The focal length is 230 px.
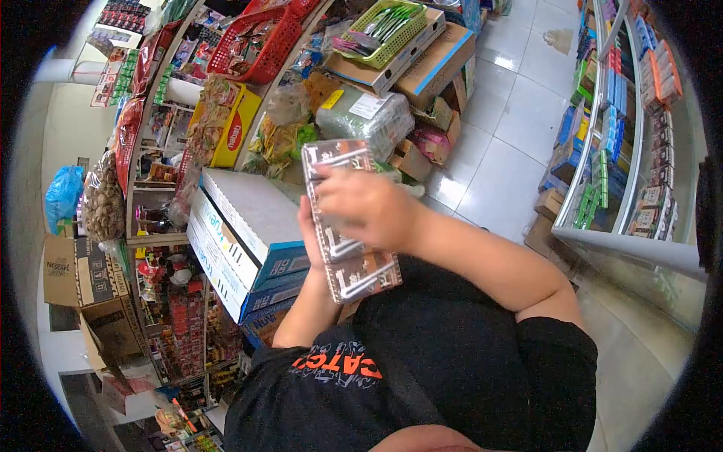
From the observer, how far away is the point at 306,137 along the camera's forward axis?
2.941ft

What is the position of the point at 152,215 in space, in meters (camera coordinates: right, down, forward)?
(-0.984, 0.004, 0.746)

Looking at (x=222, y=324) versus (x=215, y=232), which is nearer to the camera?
(x=215, y=232)

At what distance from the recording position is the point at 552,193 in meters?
0.794

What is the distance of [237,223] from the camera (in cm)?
48.8

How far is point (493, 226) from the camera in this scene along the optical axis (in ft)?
3.940

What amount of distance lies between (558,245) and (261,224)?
55.38 inches

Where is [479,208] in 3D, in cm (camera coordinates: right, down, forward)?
(69.3, -3.9, 125.9)

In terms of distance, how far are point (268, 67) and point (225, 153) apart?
304mm

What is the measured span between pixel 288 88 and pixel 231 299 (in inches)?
34.21

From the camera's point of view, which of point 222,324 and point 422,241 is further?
point 222,324

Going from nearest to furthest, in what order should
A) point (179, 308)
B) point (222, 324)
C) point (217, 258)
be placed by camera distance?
1. point (217, 258)
2. point (179, 308)
3. point (222, 324)

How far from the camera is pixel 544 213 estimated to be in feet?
2.780

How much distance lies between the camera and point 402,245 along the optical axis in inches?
9.61

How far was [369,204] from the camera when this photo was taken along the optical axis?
214mm

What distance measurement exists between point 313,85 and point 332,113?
10.54 inches

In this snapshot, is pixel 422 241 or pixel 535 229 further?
pixel 535 229

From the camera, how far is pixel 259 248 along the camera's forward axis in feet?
1.496

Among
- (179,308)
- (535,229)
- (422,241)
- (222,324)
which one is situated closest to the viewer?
(422,241)

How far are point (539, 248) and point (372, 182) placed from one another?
1.289 meters

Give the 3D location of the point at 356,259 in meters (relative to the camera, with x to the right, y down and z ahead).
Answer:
(-0.008, 0.052, 0.268)

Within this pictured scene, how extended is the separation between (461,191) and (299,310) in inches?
48.59

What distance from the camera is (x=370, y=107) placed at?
2.381 ft
